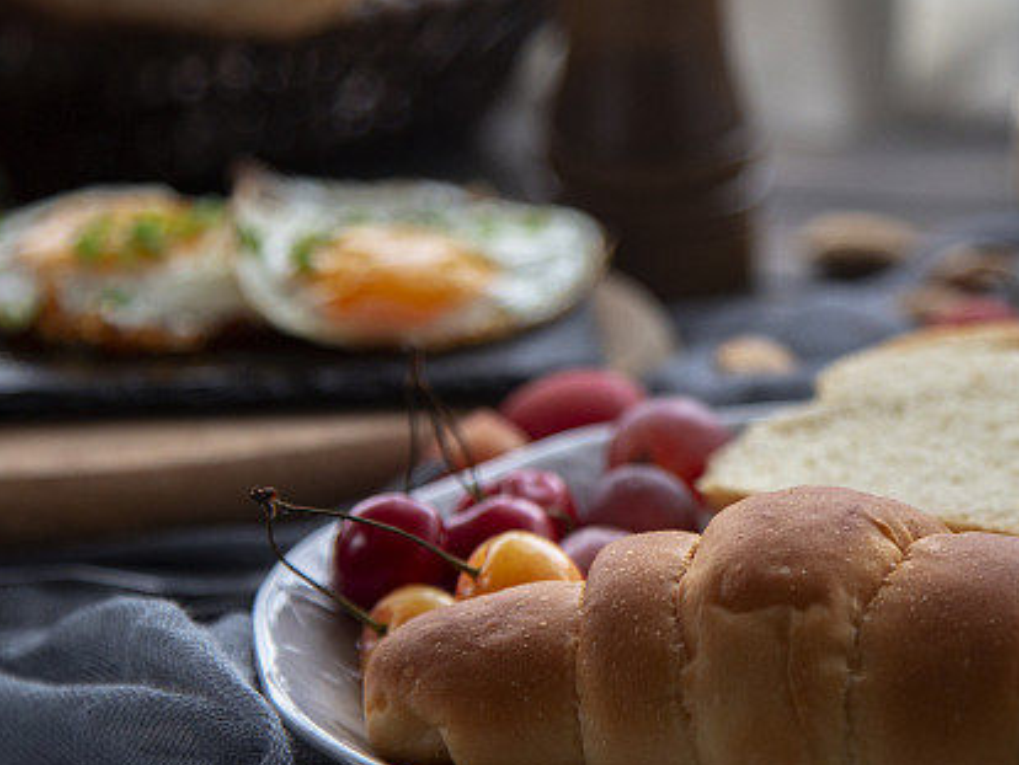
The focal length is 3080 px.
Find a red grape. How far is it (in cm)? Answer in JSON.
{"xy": [569, 402], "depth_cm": 65.6}
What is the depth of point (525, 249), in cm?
75.2
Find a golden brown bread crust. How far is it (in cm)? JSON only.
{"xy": [838, 682], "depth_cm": 48.2}
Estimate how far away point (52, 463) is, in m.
0.669
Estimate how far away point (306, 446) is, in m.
0.679
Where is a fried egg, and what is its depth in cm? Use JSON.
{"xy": [407, 261], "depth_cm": 71.9}
